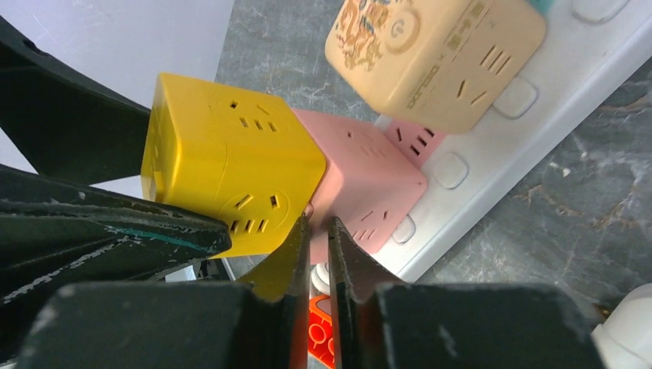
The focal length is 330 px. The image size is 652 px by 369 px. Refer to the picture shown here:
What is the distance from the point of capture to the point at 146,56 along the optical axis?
49.8 centimetres

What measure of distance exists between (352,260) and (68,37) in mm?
538

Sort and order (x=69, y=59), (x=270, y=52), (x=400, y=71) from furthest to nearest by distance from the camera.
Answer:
(x=69, y=59)
(x=270, y=52)
(x=400, y=71)

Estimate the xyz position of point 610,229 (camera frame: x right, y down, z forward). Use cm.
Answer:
(11.9, 1.8, 13.7)

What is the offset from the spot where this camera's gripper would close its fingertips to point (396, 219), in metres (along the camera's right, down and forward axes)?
(0.040, 0.001, 0.026)

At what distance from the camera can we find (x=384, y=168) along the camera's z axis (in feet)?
0.517

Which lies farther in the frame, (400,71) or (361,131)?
(361,131)

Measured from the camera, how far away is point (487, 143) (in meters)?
0.149

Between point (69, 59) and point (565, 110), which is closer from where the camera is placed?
point (565, 110)

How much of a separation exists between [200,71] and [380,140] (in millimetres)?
465

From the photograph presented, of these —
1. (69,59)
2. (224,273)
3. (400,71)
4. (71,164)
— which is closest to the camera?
(400,71)

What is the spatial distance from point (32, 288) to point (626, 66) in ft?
0.676

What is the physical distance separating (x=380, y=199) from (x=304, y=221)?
41 mm

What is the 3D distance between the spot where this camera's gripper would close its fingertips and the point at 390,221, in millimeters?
43

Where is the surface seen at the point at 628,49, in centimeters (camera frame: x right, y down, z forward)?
(10.3, -4.6, 11.2)

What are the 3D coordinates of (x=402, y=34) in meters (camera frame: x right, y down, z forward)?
(0.027, -0.052, 0.113)

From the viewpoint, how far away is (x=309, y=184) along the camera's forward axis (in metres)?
0.139

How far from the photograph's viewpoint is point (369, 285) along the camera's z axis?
0.076 meters

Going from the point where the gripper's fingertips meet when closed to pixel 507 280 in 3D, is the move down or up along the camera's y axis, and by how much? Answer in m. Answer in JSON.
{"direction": "down", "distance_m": 0.032}

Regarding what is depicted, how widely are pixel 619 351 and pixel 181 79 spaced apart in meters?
0.191

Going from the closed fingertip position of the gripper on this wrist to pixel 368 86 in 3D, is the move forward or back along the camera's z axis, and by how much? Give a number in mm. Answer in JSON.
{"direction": "back", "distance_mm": 24}

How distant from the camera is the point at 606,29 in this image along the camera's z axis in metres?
0.117

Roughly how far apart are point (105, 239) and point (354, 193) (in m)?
0.093

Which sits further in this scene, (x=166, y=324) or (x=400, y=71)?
(x=400, y=71)

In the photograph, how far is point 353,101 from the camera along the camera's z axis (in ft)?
0.857

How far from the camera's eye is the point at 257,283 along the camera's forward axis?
3.01 inches

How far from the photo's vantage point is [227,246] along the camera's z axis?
132 millimetres
